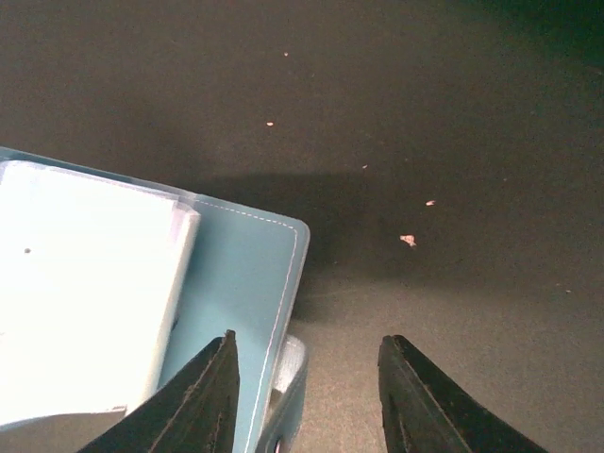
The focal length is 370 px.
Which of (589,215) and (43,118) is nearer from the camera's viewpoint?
(589,215)

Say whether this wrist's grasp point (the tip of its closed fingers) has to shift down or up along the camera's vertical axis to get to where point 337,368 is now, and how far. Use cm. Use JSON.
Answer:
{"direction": "down", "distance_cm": 2.9}

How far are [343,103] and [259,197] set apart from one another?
0.056 m

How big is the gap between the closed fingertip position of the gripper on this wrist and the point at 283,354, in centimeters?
7.1

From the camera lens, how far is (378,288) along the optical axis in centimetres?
16.0

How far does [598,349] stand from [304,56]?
17.4cm

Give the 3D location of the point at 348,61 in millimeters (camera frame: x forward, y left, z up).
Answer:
(162, -22, 73)

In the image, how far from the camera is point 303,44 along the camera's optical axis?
0.165m

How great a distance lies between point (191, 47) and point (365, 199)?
0.109m

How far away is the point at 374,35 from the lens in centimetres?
16.1

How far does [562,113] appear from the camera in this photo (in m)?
0.150

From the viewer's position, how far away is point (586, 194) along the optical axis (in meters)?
0.148

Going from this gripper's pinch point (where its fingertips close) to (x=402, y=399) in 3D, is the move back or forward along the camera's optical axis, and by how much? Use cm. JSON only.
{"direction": "back", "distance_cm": 2.0}

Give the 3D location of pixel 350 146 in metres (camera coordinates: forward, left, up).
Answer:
(0.162, -0.023, 0.036)

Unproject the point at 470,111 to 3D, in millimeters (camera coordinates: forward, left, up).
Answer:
(155, -73, 49)

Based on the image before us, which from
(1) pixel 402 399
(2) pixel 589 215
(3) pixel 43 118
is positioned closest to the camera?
(1) pixel 402 399

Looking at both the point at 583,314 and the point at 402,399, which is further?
the point at 583,314

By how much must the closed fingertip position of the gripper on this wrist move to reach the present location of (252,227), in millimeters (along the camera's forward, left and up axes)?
(59, 22, 33)

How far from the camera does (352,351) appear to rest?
0.162 metres

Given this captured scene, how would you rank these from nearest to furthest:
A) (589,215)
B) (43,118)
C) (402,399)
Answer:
(402,399)
(589,215)
(43,118)

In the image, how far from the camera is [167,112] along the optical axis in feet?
0.573

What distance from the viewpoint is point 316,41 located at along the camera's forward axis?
16.5 centimetres

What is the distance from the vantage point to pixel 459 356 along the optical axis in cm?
15.6

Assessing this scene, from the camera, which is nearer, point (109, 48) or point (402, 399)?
point (402, 399)

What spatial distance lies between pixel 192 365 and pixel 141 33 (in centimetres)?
16.9

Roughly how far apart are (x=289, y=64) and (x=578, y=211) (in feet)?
0.449

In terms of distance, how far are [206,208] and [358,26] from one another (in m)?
0.104
